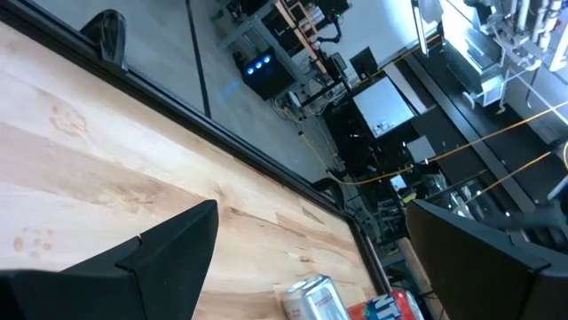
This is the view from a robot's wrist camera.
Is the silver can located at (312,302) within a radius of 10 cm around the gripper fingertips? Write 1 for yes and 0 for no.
0
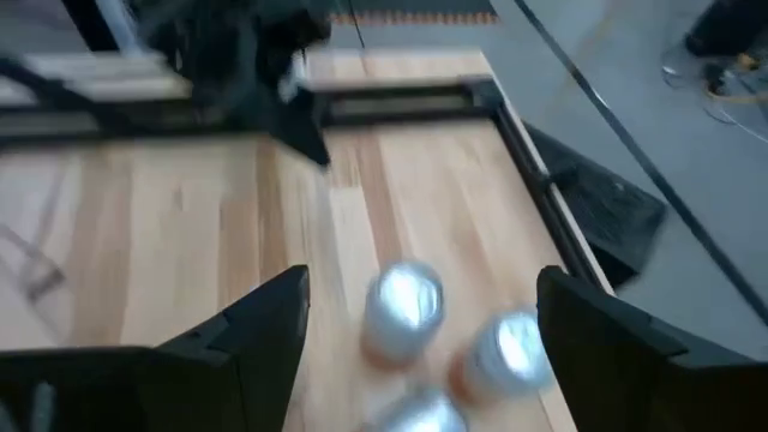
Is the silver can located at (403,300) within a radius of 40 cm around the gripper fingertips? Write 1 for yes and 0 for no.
1
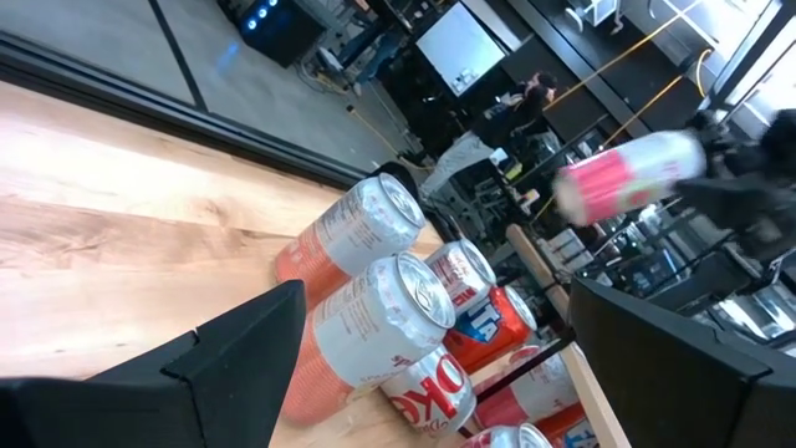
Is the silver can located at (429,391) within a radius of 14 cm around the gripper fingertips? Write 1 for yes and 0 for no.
0
